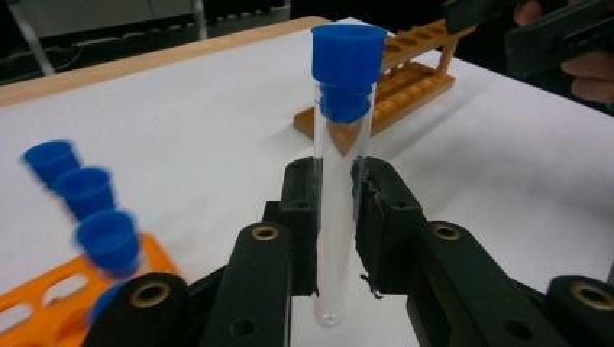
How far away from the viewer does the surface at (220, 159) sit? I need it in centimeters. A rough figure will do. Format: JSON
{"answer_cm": 30}
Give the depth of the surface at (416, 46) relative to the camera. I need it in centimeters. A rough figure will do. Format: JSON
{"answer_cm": 31}
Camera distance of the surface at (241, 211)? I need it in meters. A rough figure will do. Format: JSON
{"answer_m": 0.25}
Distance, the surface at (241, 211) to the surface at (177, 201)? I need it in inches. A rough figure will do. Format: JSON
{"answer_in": 2}
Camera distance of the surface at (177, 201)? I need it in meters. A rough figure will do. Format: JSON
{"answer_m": 0.26}
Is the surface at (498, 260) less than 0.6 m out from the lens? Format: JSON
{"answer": true}
